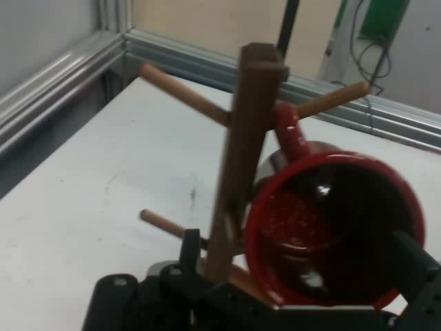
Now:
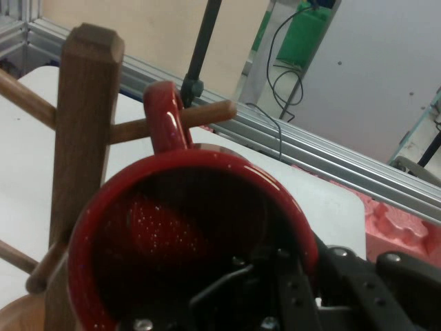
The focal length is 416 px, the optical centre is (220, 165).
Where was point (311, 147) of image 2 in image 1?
[405, 119]
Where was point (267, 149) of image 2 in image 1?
[356, 125]
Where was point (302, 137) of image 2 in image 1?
[396, 110]
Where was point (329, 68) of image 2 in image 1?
[417, 35]
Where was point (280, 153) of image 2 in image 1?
[371, 128]
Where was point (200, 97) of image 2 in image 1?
[287, 82]
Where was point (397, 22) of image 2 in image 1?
out of view
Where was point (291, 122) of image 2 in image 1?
[380, 95]
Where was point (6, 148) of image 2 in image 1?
[128, 146]
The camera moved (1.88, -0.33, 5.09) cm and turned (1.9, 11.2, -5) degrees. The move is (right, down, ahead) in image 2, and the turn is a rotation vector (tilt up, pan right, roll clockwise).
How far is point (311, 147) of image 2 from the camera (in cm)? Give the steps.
Same point in image 1: (405, 119)
Lens distortion: small
Corrected for the turn = (405, 119) rotated by (-1.9, -11.2, 5) degrees = (317, 147)
Parallax in x = 317 − 311 = 6 px, too small to triangulate
Depth by eye ≈ 88.6 cm
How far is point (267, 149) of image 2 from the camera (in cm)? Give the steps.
Same point in image 1: (356, 125)
Lens distortion: small
Corrected for the turn = (356, 125) rotated by (-1.9, -11.2, 5) degrees = (272, 148)
Parallax in x = 272 − 267 = 5 px, too small to triangulate
Depth by eye ≈ 90.4 cm
